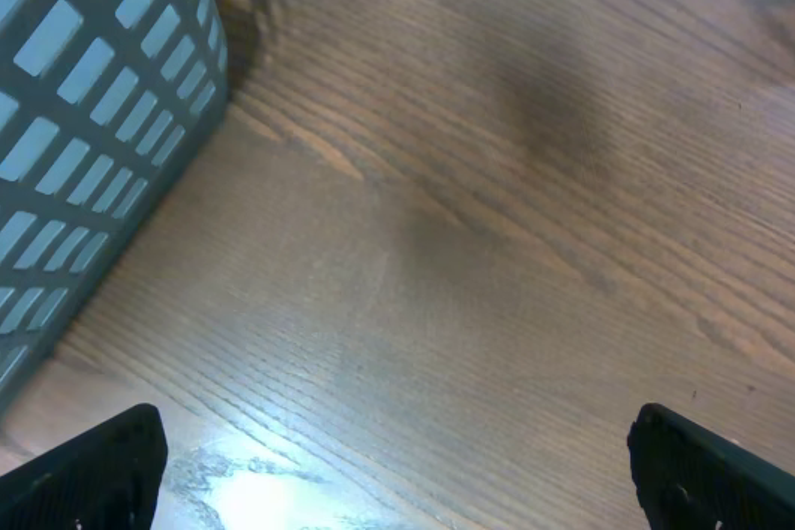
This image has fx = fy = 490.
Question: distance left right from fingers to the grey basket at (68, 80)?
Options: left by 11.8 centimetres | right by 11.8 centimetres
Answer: left by 11.8 centimetres

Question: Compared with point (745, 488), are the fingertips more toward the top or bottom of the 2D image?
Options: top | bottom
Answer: top

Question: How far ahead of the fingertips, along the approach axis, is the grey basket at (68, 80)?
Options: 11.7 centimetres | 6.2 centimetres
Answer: 11.7 centimetres

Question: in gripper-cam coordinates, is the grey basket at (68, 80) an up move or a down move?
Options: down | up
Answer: up

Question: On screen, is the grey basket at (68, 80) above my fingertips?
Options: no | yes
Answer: yes

